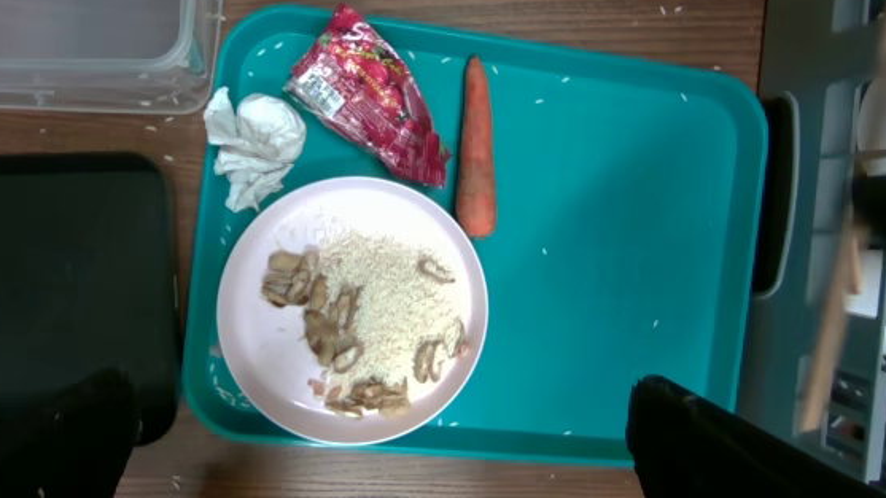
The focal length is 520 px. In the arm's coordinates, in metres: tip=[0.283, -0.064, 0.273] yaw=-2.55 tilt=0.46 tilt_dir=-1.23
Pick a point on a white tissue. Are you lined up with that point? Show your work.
White tissue: pixel (258, 134)
Where the gripper would land: (335, 258)
Error right in the picture ~ -0.051 m
Error up in the picture ~ 0.082 m
Picture right, in the arm's axes = (cos(yaw), sin(yaw)) = (cos(-2.55), sin(-2.55)) = (-0.830, -0.558)
Picture up, in the arm's axes = (-sin(yaw), cos(yaw)) = (0.558, -0.830)
Move = error right * picture right + error up * picture up = -0.051 * (-0.830, -0.558) + 0.082 * (0.558, -0.830) = (0.088, -0.040) m
New position = tip + move = (0.283, -0.064) + (0.088, -0.040) = (0.371, -0.104) m
Length of the move = sqrt(0.088**2 + (-0.040)**2) = 0.097 m
Lined up (within 0.02 m)? 0.097 >= 0.02, so no
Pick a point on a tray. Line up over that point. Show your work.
Tray: pixel (629, 137)
Where the gripper would land: (335, 258)
Error right in the picture ~ 0.223 m
Error up in the picture ~ 0.091 m
Picture right, in the arm's axes = (cos(yaw), sin(yaw)) = (cos(-2.55), sin(-2.55)) = (-0.830, -0.558)
Picture up, in the arm's axes = (-sin(yaw), cos(yaw)) = (0.558, -0.830)
Move = error right * picture right + error up * picture up = 0.223 * (-0.830, -0.558) + 0.091 * (0.558, -0.830) = (-0.134, -0.200) m
New position = tip + move = (0.283, -0.064) + (-0.134, -0.200) = (0.149, -0.264) m
Length of the move = sqrt((-0.134)**2 + (-0.200)**2) = 0.241 m
Lined up already (within 0.02 m)? 0.241 >= 0.02, so no
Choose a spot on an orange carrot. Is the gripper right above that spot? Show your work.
Orange carrot: pixel (476, 177)
Where the gripper would land: (335, 258)
Error right in the picture ~ 0.096 m
Error up in the picture ~ 0.057 m
Picture right, in the arm's axes = (cos(yaw), sin(yaw)) = (cos(-2.55), sin(-2.55)) = (-0.830, -0.558)
Picture up, in the arm's axes = (-sin(yaw), cos(yaw)) = (0.558, -0.830)
Move = error right * picture right + error up * picture up = 0.096 * (-0.830, -0.558) + 0.057 * (0.558, -0.830) = (-0.048, -0.101) m
New position = tip + move = (0.283, -0.064) + (-0.048, -0.101) = (0.235, -0.165) m
Length of the move = sqrt((-0.048)**2 + (-0.101)**2) = 0.112 m
Lined up (within 0.02 m)? 0.112 >= 0.02, so no
